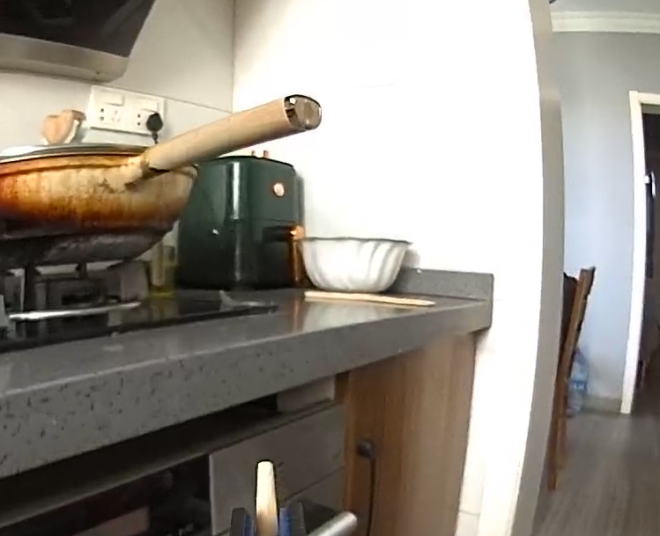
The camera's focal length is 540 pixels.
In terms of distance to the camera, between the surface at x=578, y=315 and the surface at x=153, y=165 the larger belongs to the surface at x=578, y=315.
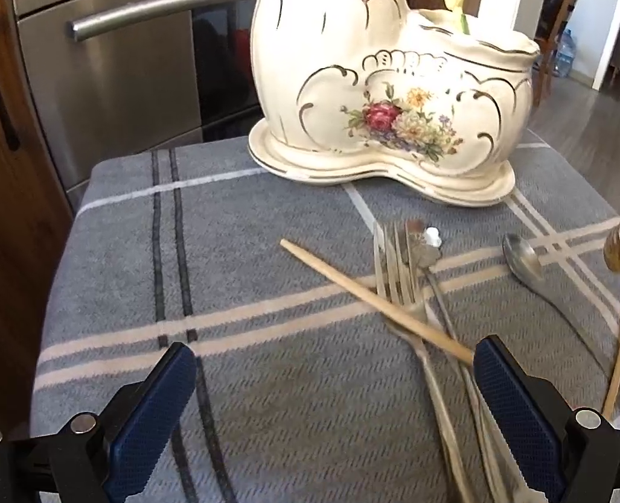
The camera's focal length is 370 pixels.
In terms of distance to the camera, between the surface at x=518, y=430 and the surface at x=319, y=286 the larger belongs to the surface at x=319, y=286.
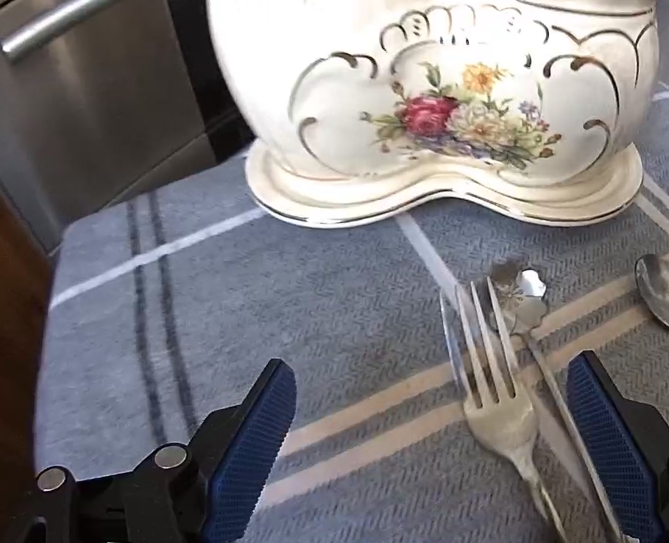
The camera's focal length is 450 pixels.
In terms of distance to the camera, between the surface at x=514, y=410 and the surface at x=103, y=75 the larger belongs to the surface at x=103, y=75.
